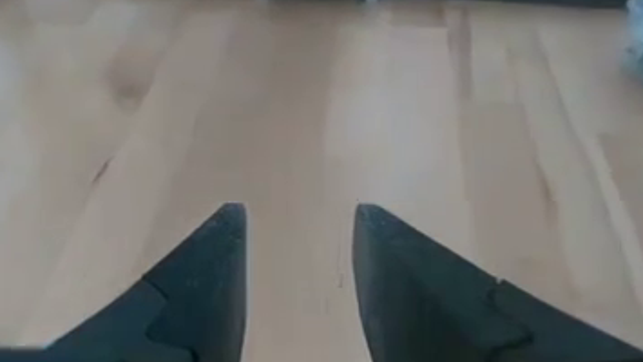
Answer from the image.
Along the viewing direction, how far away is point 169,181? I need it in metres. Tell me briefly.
Looks like 0.384 metres.

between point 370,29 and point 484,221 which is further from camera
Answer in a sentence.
Point 370,29 is farther.

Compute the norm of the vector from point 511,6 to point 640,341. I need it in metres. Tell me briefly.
~0.357 metres

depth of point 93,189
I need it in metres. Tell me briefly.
Somewhere near 0.375 metres.

